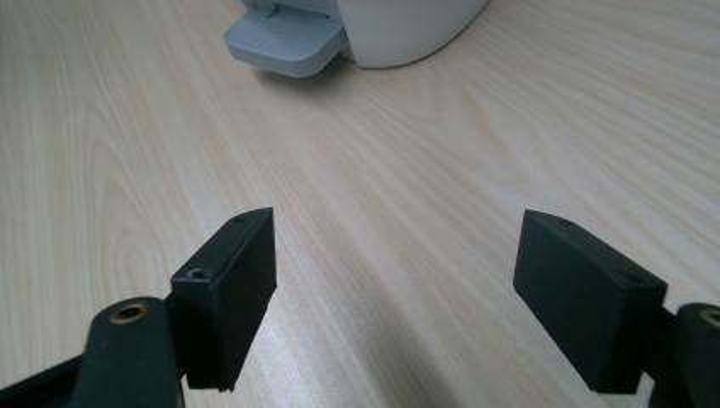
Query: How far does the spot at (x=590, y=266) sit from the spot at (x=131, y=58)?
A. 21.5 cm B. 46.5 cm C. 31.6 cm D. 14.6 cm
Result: C
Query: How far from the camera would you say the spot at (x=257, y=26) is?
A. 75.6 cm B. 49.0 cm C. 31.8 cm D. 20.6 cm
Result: D
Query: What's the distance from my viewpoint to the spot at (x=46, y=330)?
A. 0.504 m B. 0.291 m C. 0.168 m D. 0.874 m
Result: C
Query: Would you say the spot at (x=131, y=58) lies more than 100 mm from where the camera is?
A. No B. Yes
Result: B
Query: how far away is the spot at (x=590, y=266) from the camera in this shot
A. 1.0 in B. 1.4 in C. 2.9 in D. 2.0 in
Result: C
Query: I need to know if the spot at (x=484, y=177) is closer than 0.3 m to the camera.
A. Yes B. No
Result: A
